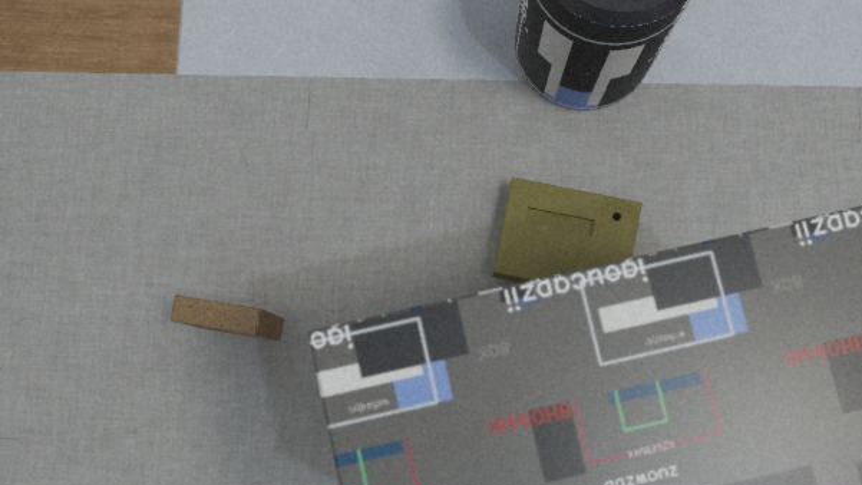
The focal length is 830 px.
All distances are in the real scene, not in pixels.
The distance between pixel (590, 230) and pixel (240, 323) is 17.8 cm.
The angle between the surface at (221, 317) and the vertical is 90°.
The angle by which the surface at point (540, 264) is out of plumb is 90°.
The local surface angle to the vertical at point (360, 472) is 90°.
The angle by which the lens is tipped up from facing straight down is 10°.
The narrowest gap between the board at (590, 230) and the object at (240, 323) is 11.0 cm.
